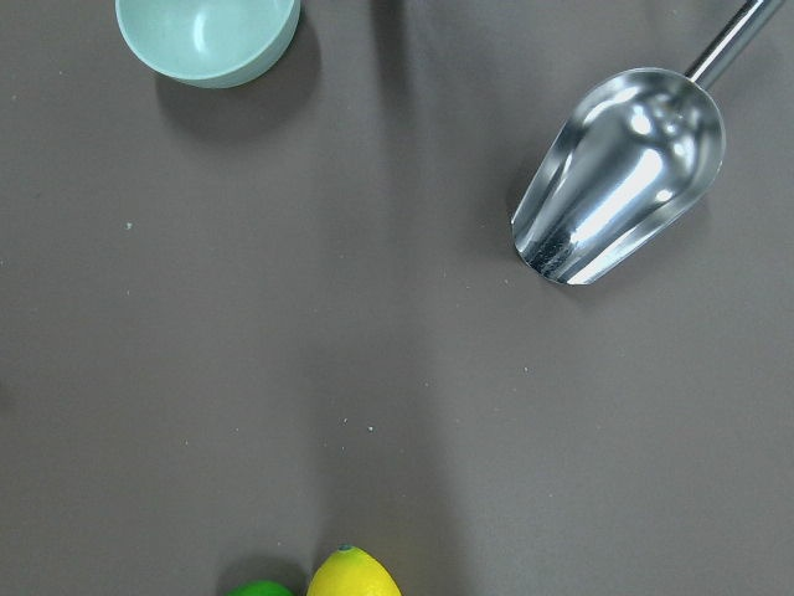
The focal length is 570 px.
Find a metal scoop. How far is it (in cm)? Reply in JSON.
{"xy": [635, 155], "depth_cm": 37.8}
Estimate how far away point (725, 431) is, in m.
0.379
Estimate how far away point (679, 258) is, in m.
0.392
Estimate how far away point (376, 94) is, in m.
0.433
